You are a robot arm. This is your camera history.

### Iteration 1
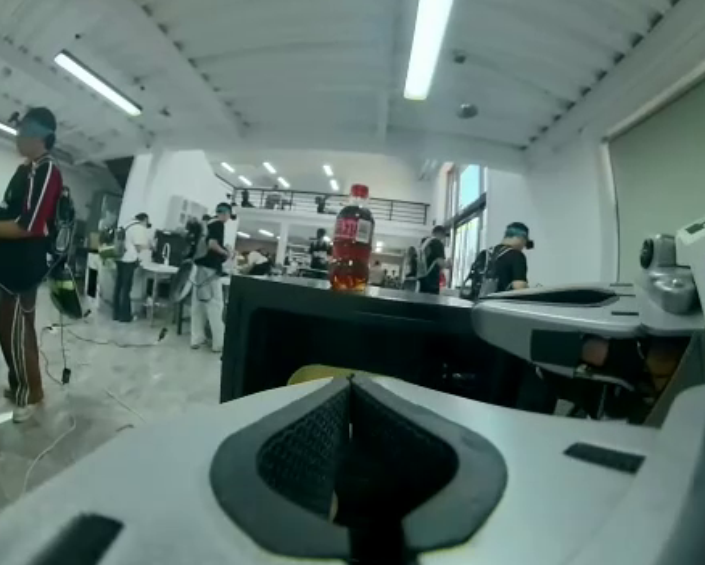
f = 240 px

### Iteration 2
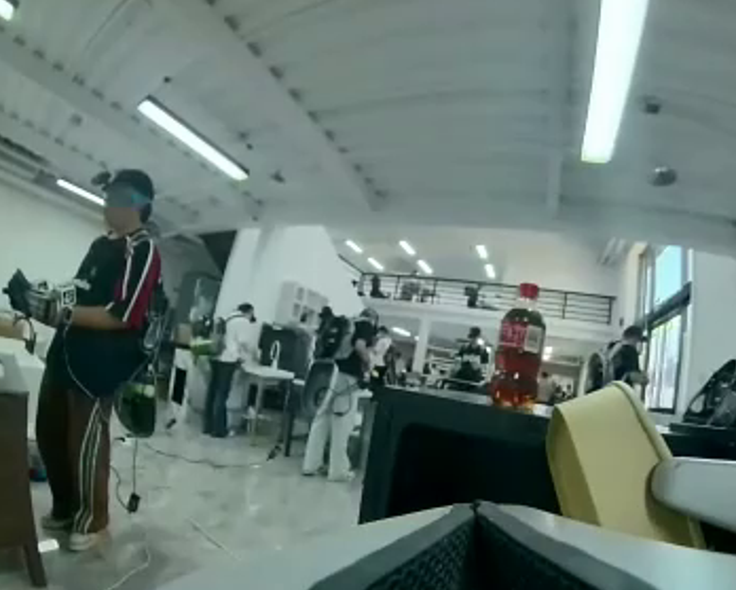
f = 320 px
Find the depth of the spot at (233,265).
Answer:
15 feet, roughly.
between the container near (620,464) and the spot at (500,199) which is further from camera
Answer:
The more distant is the spot at (500,199).
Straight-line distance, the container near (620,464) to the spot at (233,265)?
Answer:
Approximately 16 feet.
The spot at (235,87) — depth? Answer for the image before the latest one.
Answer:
The camera is 6 feet from the spot at (235,87).
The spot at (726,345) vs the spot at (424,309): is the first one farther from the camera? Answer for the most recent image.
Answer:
No.
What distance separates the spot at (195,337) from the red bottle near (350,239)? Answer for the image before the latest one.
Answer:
Just about 9 feet.
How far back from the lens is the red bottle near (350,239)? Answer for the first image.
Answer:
About 1 foot from the camera.
